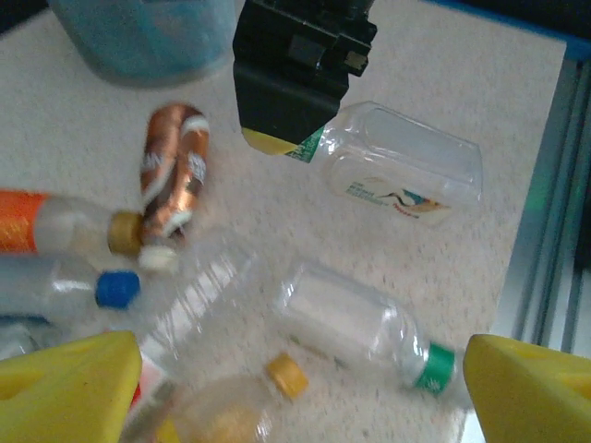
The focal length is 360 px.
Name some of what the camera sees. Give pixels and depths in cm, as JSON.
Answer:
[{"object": "green-capped bottle", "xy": [355, 325], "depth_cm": 25.4}]

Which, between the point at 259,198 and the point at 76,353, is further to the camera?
the point at 259,198

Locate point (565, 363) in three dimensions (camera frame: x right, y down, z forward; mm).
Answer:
(55, 29, 72)

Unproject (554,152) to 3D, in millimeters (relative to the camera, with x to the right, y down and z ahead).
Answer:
(303, -80, 416)

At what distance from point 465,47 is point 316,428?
52.4cm

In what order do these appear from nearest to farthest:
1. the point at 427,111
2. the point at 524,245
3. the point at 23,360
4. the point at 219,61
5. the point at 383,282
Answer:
the point at 23,360 → the point at 383,282 → the point at 524,245 → the point at 427,111 → the point at 219,61

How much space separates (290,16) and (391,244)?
0.237 m

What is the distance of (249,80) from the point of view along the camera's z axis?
184 millimetres

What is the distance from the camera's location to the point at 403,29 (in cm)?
52.8

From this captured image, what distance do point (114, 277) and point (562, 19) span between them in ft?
2.272

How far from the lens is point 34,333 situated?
25.1 cm

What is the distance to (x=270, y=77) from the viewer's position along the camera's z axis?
18.5 cm

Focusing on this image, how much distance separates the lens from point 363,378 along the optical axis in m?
0.281

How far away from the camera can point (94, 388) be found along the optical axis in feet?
0.245

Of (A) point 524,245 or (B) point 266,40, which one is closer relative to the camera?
(B) point 266,40

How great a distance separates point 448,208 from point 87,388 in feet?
0.761

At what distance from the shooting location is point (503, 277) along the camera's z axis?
32.7 centimetres

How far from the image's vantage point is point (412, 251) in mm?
340
